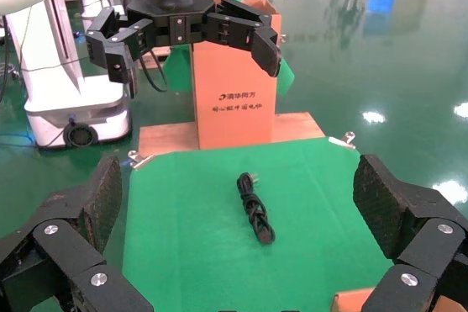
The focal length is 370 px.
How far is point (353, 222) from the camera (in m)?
0.752
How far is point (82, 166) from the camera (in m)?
1.972
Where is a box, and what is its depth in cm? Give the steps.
Location: (235, 87)
Endpoints: (194, 95), (276, 95)
Size in the image = 276 − 194 = 82 px
Physical size ≈ 36.0 cm
Distance = focal length × physical size / size in the image = 370 × 36.0 / 82 = 162.4 cm
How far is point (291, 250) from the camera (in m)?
0.701
